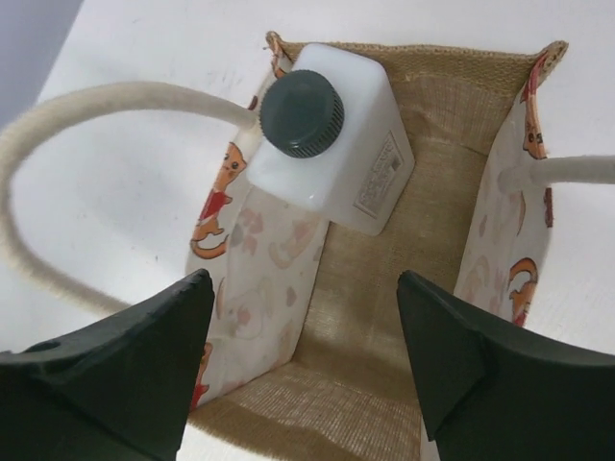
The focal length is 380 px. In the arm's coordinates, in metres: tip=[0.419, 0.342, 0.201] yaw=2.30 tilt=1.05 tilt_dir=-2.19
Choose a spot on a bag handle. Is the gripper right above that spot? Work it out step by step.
Bag handle: pixel (61, 112)
Going straight down, the gripper lands at: (381, 280)
Error right in the picture ~ -0.056 m
Error up in the picture ~ 0.050 m
Picture right, in the arm's axes = (cos(yaw), sin(yaw)) = (cos(2.30), sin(2.30)) = (-0.666, 0.746)
Picture up, in the arm's axes = (-sin(yaw), cos(yaw)) = (-0.746, -0.666)
Move = error right * picture right + error up * picture up = -0.056 * (-0.666, 0.746) + 0.050 * (-0.746, -0.666) = (0.000, -0.075) m
Goal = tip + move = (0.419, 0.342) + (0.000, -0.075) = (0.419, 0.267) m
Distance to move = sqrt(0.000**2 + (-0.075)**2) = 0.075 m
Lined up (within 0.02 m)? 0.075 >= 0.02, so no
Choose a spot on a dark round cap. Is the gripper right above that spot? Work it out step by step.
Dark round cap: pixel (302, 108)
Going straight down, the gripper lands at: (381, 280)
Error right in the picture ~ 0.000 m
Error up in the picture ~ 0.070 m
Picture right, in the arm's axes = (cos(yaw), sin(yaw)) = (cos(2.30), sin(2.30)) = (-0.666, 0.746)
Picture up, in the arm's axes = (-sin(yaw), cos(yaw)) = (-0.746, -0.666)
Move = error right * picture right + error up * picture up = 0.000 * (-0.666, 0.746) + 0.070 * (-0.746, -0.666) = (-0.052, -0.047) m
Goal = tip + move = (0.419, 0.342) + (-0.052, -0.047) = (0.367, 0.295) m
Distance to move = sqrt((-0.052)**2 + (-0.047)**2) = 0.070 m
Lined up (within 0.02 m)? 0.070 >= 0.02, so no
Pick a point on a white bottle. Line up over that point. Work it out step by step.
White bottle: pixel (333, 156)
Going straight down, the gripper lands at: (381, 280)
Error right in the picture ~ 0.009 m (measured parallel to the ground, though from here the point appears left of the landing spot)
Error up in the picture ~ 0.054 m
Picture right, in the arm's axes = (cos(yaw), sin(yaw)) = (cos(2.30), sin(2.30)) = (-0.666, 0.746)
Picture up, in the arm's axes = (-sin(yaw), cos(yaw)) = (-0.746, -0.666)
Move = error right * picture right + error up * picture up = 0.009 * (-0.666, 0.746) + 0.054 * (-0.746, -0.666) = (-0.046, -0.029) m
Goal = tip + move = (0.419, 0.342) + (-0.046, -0.029) = (0.373, 0.313) m
Distance to move = sqrt((-0.046)**2 + (-0.029)**2) = 0.054 m
Lined up before moving (within 0.02 m)? 0.054 >= 0.02, so no
